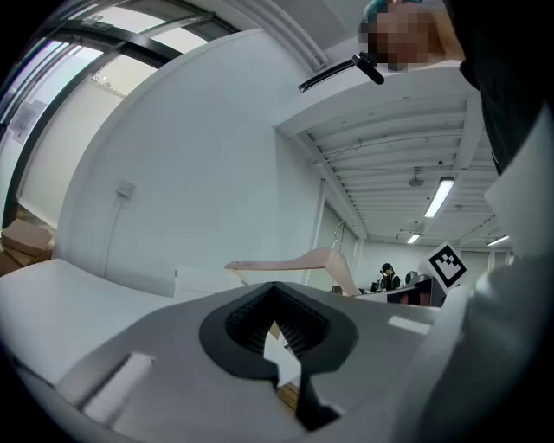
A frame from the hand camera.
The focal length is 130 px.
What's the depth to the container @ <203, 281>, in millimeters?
621 mm

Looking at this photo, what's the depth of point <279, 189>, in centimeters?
131.0 cm

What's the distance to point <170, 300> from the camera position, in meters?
0.522 m

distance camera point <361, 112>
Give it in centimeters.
102.3 cm

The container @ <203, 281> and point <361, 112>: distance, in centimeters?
203.2 cm

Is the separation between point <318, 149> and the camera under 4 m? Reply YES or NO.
YES

